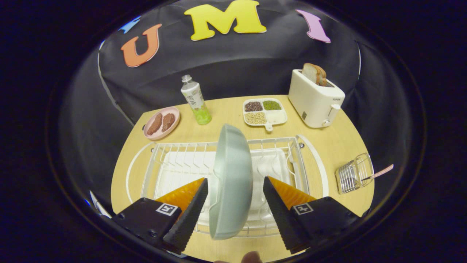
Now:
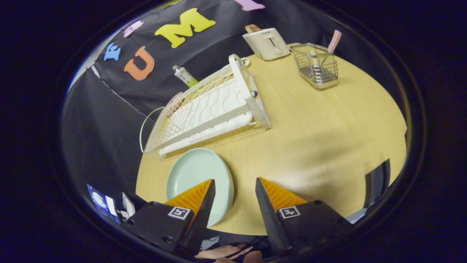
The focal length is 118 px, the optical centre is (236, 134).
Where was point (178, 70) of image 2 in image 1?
[190, 87]
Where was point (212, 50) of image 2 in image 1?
[238, 66]
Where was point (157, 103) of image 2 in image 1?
[139, 102]
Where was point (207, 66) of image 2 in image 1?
[220, 83]
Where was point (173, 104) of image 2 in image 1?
[170, 143]
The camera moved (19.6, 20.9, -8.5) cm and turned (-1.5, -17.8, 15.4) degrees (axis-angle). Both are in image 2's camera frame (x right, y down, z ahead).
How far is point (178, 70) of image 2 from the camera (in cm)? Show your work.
Match in image 1: (190, 87)
Lens distortion: too large to triangulate
Depth ≈ 42.7 cm
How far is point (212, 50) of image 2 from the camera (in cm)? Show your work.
Match in image 1: (238, 66)
Lens distortion: too large to triangulate
Depth ≈ 51.6 cm
